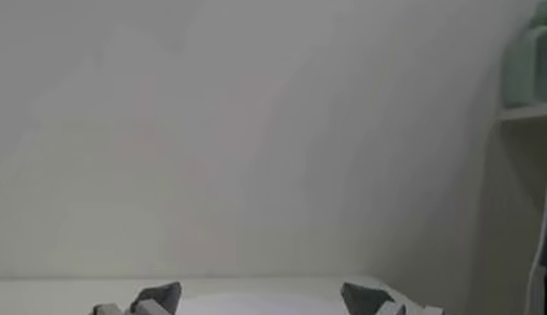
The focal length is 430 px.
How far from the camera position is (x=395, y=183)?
2.474 ft

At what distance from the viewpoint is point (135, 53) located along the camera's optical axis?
2.134 ft

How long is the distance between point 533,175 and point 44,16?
877mm

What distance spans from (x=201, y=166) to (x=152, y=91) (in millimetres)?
139

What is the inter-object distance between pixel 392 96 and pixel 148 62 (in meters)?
0.406

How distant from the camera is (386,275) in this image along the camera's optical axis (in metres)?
0.756

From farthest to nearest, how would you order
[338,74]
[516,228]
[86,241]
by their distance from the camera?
[516,228]
[338,74]
[86,241]

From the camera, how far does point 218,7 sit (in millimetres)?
675

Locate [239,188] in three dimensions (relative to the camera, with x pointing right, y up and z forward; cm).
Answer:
(-5.8, -5.2, 69.3)

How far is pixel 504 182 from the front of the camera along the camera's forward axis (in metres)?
0.803

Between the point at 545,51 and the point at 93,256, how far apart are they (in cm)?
81.6

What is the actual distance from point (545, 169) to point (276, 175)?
512mm

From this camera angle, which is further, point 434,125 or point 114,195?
point 434,125

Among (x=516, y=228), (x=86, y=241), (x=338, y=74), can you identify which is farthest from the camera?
(x=516, y=228)

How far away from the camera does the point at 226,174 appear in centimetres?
68.7

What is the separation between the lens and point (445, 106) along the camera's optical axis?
0.770 m

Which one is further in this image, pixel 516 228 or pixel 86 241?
pixel 516 228

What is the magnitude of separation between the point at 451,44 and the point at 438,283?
16.62 inches

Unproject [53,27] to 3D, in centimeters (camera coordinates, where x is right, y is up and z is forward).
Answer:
(-32.8, 19.3, 62.4)

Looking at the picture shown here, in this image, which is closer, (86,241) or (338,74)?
(86,241)

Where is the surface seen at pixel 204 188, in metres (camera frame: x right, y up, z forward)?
(-0.113, -0.051, 0.681)

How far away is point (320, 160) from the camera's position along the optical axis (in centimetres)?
72.2

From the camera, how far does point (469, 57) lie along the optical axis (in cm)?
77.7
